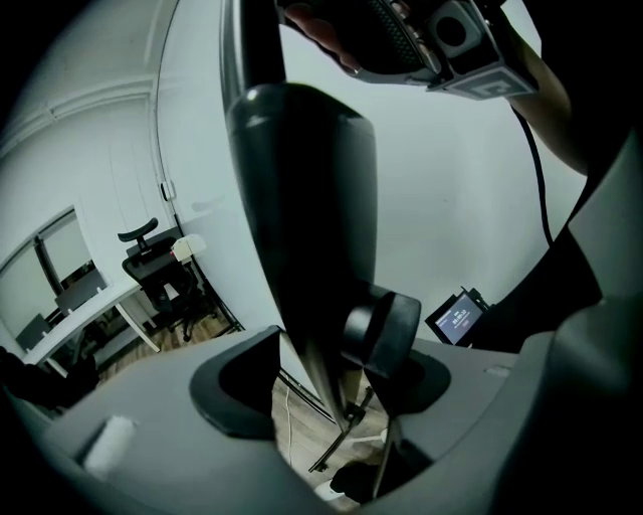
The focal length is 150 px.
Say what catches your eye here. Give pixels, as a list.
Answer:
- round knob (382, 333)

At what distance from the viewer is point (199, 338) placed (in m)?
1.225

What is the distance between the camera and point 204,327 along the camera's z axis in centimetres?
135.8
